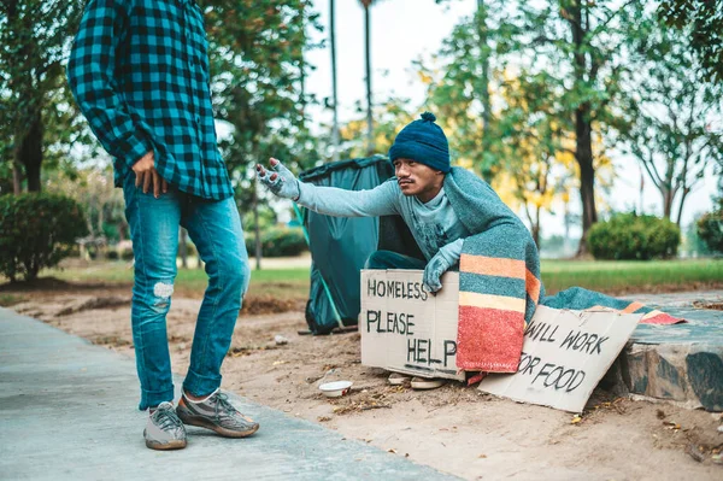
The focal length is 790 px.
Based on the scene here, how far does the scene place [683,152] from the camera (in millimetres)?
32719

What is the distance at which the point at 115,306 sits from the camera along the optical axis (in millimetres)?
10781

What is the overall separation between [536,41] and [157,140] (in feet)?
71.6

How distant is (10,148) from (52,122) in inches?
46.8

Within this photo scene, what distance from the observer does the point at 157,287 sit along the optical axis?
3.13 metres

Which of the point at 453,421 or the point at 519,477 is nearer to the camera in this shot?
the point at 519,477

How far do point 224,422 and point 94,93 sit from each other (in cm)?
142

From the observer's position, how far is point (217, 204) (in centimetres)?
327

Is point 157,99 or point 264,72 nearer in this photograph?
point 157,99

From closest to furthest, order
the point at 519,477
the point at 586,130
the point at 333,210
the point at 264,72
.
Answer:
the point at 519,477
the point at 333,210
the point at 264,72
the point at 586,130

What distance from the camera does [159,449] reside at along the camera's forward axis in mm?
3066

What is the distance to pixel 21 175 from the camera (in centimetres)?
1786

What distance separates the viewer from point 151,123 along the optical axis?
10.3 ft

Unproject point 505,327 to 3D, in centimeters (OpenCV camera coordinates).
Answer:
(71, 43, 388)

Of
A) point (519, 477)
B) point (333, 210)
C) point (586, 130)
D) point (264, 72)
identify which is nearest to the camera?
point (519, 477)

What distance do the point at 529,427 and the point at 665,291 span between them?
712 cm

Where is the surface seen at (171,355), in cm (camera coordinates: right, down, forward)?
(-149, 90, 618)

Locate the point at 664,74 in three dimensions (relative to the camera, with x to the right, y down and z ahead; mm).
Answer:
(10901, -5982, 28359)

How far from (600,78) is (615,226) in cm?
477

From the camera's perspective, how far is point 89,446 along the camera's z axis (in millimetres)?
3127

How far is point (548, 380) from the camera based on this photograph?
3.69 metres

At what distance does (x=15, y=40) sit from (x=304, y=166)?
5844mm

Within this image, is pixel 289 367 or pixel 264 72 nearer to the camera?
pixel 289 367
